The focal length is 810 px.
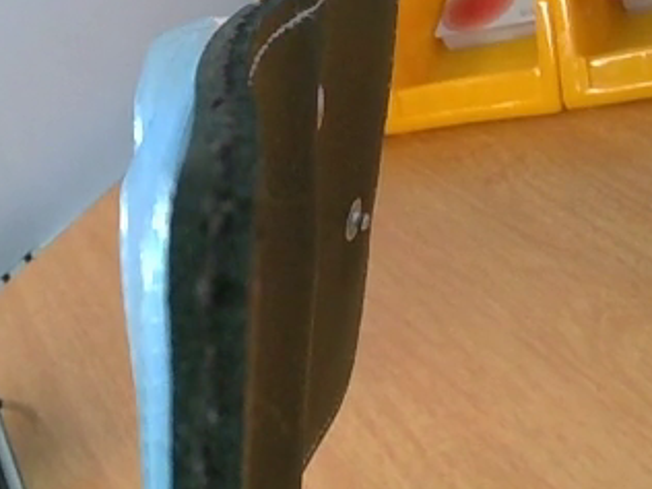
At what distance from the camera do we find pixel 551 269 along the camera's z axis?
47.1 cm

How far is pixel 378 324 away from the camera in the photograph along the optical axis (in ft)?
1.638

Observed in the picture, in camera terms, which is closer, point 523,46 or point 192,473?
point 192,473

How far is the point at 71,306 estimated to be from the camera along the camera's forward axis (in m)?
0.652

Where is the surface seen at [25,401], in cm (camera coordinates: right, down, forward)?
(-23.3, 12.2, 60.3)

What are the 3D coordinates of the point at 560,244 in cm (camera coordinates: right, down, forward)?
(12.9, 0.0, 47.9)

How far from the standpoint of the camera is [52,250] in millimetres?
718

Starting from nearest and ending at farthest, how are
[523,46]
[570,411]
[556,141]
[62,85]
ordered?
1. [570,411]
2. [556,141]
3. [523,46]
4. [62,85]

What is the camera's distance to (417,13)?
1.982 ft

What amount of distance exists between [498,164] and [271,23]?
47.1cm

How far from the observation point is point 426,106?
55.1 centimetres

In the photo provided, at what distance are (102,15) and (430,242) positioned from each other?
40.9 centimetres

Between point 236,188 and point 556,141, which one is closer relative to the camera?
point 236,188

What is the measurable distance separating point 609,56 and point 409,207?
14.5 cm

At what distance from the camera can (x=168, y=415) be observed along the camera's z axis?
0.197 feet

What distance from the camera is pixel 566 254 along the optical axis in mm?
473

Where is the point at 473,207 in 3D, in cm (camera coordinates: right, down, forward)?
(8.9, -2.3, 52.5)

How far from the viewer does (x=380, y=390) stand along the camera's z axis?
46.8 centimetres

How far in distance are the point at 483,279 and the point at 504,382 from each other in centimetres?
7.0

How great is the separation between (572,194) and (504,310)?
0.274 feet

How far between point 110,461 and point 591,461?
0.298 meters

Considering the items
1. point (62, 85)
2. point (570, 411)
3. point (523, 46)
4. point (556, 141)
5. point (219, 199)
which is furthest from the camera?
point (62, 85)
